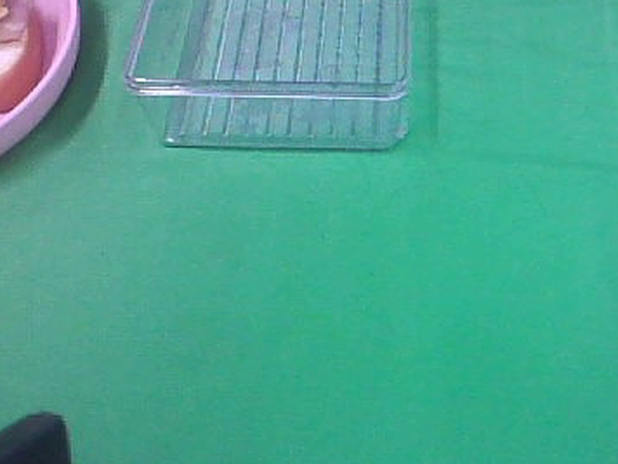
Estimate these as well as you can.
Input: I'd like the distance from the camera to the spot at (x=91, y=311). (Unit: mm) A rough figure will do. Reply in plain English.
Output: Approximately 386 mm.
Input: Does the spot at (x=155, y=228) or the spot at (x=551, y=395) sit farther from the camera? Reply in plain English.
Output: That would be the spot at (x=155, y=228).
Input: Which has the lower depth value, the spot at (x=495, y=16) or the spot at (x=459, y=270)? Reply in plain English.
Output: Going with the spot at (x=459, y=270).
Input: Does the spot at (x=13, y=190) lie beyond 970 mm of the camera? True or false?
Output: False.
